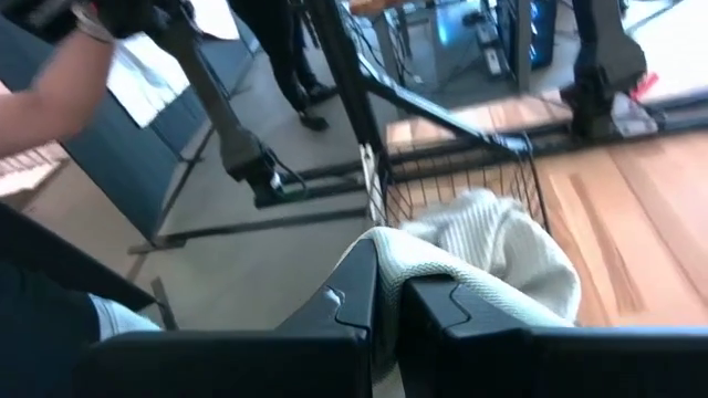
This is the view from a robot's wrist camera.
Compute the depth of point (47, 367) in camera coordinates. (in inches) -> 18.5 in.
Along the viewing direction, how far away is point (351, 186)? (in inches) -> 28.1 in.
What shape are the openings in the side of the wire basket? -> They look roughly rectangular, formed by crossing wires.
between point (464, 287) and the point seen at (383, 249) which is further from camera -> The point seen at (383, 249).
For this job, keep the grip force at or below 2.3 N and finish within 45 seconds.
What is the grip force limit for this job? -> The grip force limit is 2.3 N.
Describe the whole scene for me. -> A black gripper is holding pale, textured cloth beside a wire basket and a wooden surface. Behind it are dark metal frames, robot arms and a grey floor. Parts of people can also be seen, including an arm on the left and someone's legs in the background.
